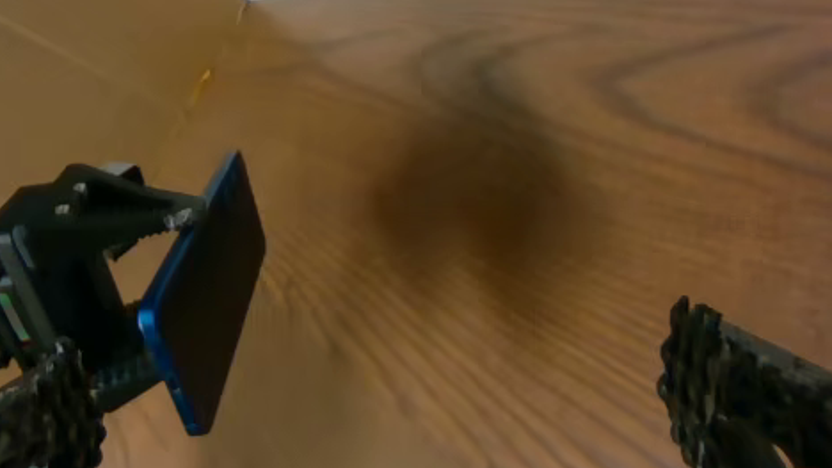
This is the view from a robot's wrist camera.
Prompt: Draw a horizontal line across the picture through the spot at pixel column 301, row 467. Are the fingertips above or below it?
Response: Above.

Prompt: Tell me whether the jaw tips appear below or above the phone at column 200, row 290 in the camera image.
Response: Below.

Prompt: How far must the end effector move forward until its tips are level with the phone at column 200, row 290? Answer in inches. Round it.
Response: 6 inches.

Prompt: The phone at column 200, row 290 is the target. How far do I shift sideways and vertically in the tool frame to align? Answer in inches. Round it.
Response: Left 3 inches; down 4 inches.

